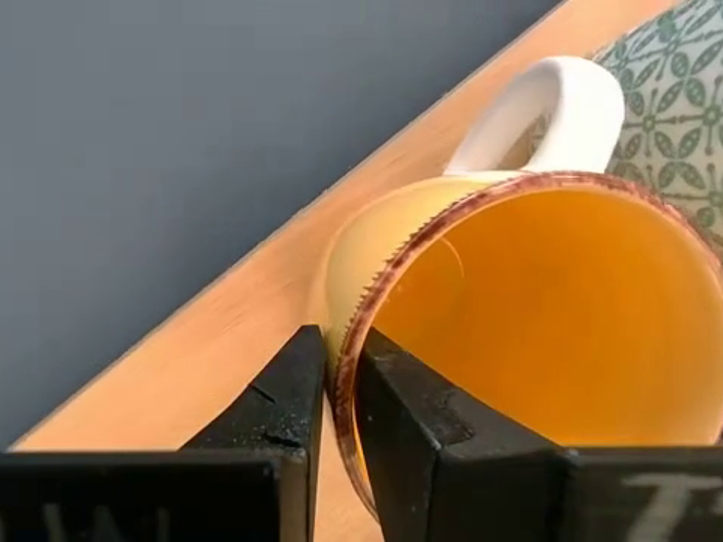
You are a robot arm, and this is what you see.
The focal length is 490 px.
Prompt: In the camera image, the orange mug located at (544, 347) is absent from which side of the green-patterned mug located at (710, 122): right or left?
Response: right

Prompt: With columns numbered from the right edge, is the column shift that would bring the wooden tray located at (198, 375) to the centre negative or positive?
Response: negative

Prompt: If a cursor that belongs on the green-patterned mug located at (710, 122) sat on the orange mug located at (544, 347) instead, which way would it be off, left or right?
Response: left

